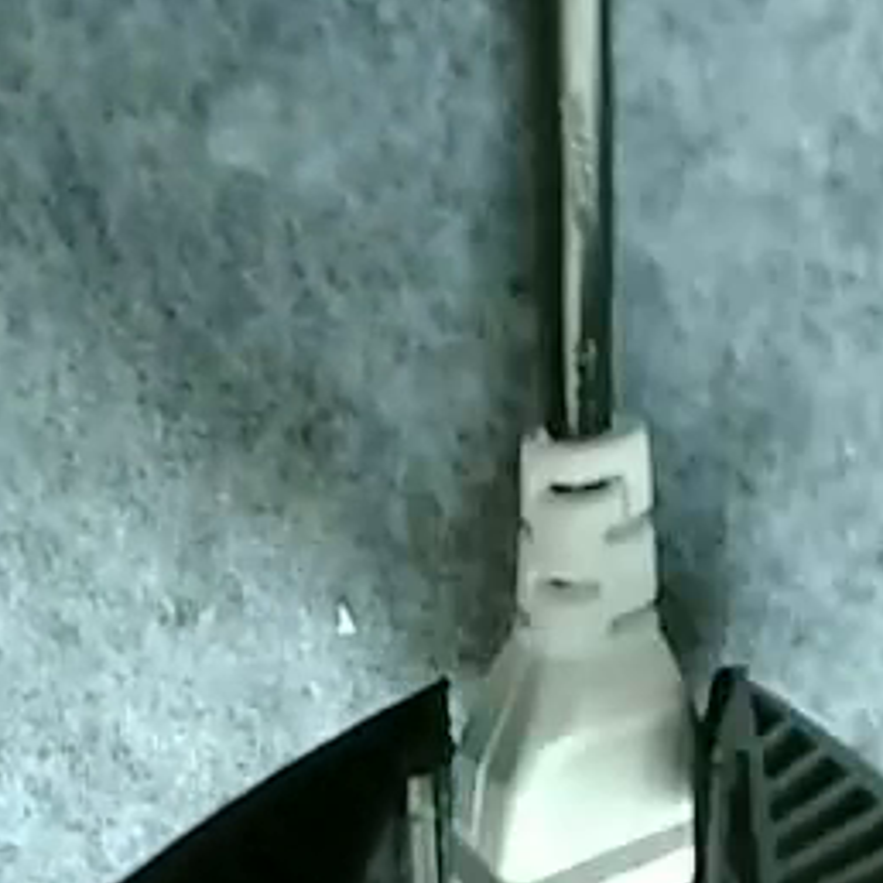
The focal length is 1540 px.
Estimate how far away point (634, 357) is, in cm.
11.4
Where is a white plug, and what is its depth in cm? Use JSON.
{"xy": [573, 826], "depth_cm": 12.2}
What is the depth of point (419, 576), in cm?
13.2
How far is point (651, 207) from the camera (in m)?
0.108
